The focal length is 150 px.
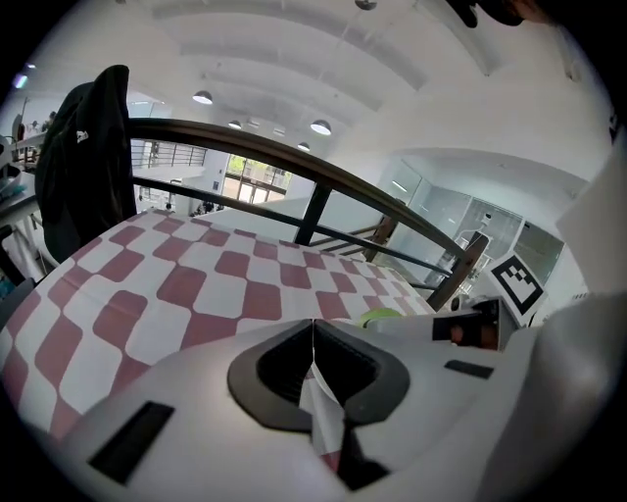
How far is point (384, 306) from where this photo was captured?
352mm

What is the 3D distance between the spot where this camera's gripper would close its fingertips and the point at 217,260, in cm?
25.8

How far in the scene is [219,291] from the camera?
0.693 feet

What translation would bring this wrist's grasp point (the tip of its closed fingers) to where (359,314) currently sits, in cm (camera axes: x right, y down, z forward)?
(8.9, 8.5, 18.3)

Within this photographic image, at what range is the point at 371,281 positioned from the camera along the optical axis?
0.446 m

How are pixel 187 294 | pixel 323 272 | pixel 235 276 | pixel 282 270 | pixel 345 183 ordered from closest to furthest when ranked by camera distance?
pixel 187 294 → pixel 235 276 → pixel 282 270 → pixel 323 272 → pixel 345 183

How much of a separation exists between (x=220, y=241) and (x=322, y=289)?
0.267 meters

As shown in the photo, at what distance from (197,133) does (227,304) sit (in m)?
0.494

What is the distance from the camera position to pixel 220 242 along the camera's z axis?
12.64 inches

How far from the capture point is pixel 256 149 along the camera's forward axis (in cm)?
37.3

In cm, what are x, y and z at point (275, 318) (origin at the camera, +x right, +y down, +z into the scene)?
(-5.8, 10.7, 21.4)

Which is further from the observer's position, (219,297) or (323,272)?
(323,272)

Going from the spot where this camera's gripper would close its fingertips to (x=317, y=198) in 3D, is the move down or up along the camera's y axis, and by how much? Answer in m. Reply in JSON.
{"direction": "up", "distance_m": 0.231}

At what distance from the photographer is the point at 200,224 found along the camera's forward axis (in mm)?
348

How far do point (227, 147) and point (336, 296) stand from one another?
1.695 ft

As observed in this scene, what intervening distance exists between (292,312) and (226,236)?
262mm

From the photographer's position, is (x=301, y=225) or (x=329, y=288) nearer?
(x=329, y=288)

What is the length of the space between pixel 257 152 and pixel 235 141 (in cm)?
7.3

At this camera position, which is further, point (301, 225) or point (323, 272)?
point (301, 225)

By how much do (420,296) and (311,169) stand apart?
615 millimetres

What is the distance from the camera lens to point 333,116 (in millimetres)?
3754

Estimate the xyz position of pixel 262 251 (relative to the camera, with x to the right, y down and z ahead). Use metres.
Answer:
(-0.129, 0.005, 0.360)

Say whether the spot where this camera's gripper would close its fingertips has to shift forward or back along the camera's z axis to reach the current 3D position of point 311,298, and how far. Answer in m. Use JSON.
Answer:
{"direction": "forward", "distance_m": 0.174}

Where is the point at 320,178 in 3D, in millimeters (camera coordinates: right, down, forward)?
(25, -232, 458)

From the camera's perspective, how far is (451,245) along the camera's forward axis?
78.6 centimetres

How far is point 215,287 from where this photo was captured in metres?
0.212

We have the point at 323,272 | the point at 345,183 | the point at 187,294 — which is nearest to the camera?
the point at 187,294
